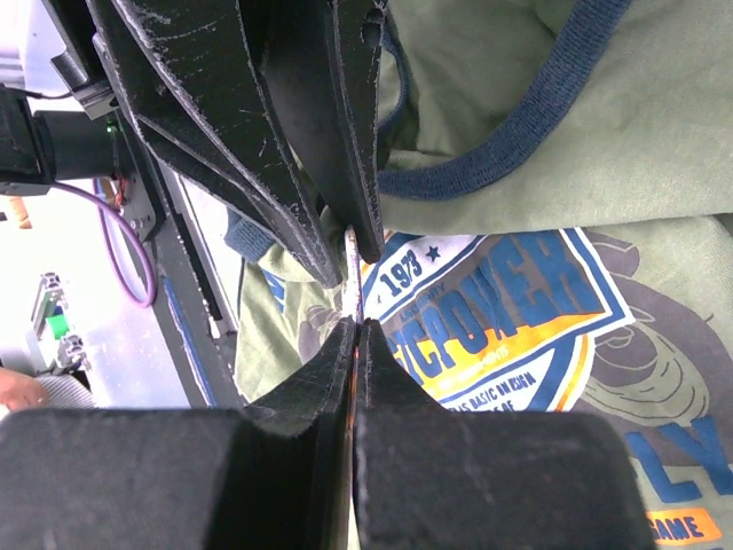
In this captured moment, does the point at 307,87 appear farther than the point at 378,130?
No

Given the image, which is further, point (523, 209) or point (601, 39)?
point (523, 209)

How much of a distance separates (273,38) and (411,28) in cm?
9.4

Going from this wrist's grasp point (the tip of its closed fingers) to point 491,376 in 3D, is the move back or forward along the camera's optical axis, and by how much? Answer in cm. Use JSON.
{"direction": "forward", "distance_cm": 6.0}

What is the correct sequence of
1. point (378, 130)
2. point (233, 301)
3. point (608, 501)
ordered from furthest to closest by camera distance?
point (233, 301) → point (378, 130) → point (608, 501)

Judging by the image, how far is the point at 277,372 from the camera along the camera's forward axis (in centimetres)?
29.5

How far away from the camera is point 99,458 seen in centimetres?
3.2

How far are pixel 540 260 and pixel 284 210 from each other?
0.350 ft

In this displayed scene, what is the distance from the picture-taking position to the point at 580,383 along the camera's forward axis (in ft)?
0.59

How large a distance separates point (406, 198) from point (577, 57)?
83mm

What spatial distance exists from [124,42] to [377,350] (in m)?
0.09

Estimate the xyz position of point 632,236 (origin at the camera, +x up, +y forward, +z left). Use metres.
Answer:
(0.013, 0.157, -0.090)

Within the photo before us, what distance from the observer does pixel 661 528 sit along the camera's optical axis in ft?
0.56

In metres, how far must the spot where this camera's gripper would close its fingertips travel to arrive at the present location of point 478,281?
0.07

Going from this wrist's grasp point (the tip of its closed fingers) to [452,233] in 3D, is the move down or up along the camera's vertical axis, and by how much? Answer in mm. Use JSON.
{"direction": "up", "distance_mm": 35}

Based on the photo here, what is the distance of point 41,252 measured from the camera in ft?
2.68

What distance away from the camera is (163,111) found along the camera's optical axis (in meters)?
0.12

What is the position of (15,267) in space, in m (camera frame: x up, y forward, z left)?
(0.011, 1.001, 0.810)

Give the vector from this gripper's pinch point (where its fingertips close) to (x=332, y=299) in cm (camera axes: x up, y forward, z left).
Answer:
(0.3, 11.7, 2.0)

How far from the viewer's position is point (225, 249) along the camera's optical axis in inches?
14.22

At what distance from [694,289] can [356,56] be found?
0.13 meters

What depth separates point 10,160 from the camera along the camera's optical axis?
13.98 inches

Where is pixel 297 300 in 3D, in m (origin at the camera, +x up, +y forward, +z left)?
(-0.018, 0.281, 0.049)

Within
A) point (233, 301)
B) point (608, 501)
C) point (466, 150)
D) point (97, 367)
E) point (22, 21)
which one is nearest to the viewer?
point (608, 501)

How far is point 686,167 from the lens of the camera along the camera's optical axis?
0.13 meters

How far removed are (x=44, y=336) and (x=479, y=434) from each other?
108.5 centimetres

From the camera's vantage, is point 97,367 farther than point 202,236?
Yes
